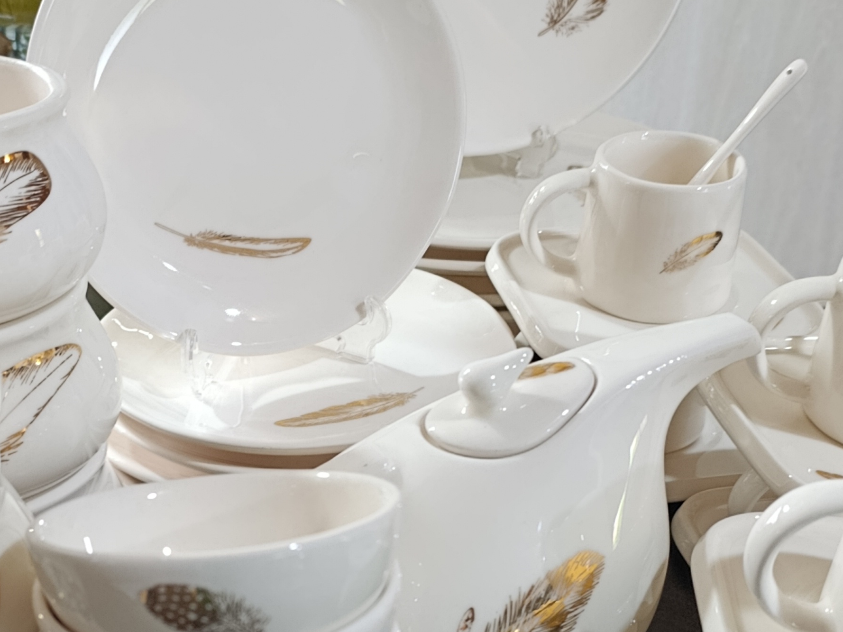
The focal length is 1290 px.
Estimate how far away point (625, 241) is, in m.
0.517
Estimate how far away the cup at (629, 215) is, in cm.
54.5
